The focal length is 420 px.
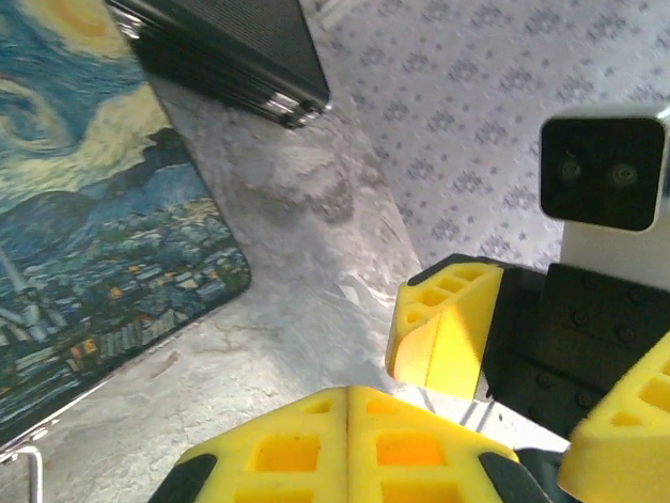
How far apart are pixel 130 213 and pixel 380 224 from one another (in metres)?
0.441

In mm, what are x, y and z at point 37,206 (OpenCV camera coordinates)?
(-108, -16, 152)

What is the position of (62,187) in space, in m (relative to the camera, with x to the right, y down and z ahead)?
(-0.105, -0.025, 0.161)

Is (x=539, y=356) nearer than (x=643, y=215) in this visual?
No

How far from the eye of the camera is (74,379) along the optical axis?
0.140 meters

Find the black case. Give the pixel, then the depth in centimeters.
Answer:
[238,54], 34.8 centimeters

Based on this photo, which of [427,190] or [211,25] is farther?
[427,190]

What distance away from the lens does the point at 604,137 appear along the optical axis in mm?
146

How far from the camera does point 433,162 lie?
0.728m

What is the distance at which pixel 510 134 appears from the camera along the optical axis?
2.166 feet

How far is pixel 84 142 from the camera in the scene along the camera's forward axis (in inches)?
6.91

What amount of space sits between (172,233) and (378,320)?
0.334 meters

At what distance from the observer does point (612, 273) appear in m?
0.157

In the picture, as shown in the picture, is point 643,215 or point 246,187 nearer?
point 643,215

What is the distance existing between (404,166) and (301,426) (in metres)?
0.719

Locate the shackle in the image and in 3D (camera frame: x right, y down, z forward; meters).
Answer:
(33, 477), at (-0.137, 0.103, 0.189)

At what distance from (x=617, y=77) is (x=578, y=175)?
56.7cm

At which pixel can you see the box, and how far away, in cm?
[89, 209], 16.7 cm

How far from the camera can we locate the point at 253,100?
405mm

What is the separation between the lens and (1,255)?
0.137m
